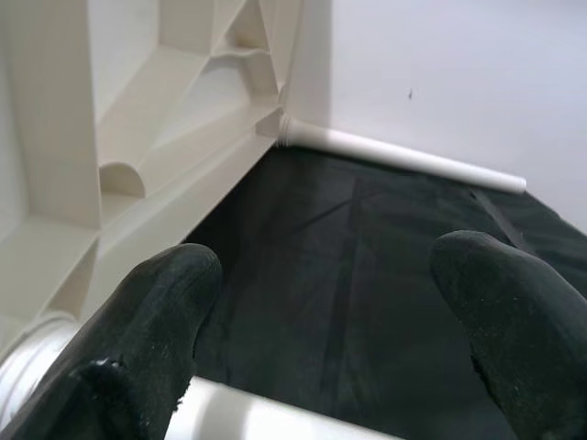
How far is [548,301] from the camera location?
6.2 centimetres

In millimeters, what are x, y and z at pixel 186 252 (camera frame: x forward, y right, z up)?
(85, -25, -8)

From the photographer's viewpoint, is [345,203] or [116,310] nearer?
[116,310]

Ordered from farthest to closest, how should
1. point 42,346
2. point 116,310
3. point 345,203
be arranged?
point 345,203
point 42,346
point 116,310

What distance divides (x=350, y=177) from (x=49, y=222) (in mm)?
452

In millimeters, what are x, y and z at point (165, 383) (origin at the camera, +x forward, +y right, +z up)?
(69, -24, -31)

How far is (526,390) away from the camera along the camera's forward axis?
0.216 ft

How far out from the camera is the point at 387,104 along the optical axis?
0.57 meters

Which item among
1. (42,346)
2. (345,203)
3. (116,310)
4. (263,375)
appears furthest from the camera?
(345,203)

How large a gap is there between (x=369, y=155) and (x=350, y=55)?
16.3 cm

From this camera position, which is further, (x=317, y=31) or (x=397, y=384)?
(x=317, y=31)

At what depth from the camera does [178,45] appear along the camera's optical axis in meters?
0.24

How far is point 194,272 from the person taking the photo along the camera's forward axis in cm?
8.1

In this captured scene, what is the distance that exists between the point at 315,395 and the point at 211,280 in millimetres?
155

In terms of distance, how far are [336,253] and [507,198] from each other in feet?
1.32

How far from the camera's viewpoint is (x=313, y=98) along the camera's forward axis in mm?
581

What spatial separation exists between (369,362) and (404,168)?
0.44m

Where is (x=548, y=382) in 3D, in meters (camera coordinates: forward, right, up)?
(0.060, 0.042, -0.027)

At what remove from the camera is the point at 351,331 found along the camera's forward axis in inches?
10.84

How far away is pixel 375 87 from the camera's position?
56.5 centimetres

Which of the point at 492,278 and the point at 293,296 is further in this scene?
the point at 293,296

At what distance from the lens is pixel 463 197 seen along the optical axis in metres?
0.58

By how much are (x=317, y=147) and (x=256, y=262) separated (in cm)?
35.3
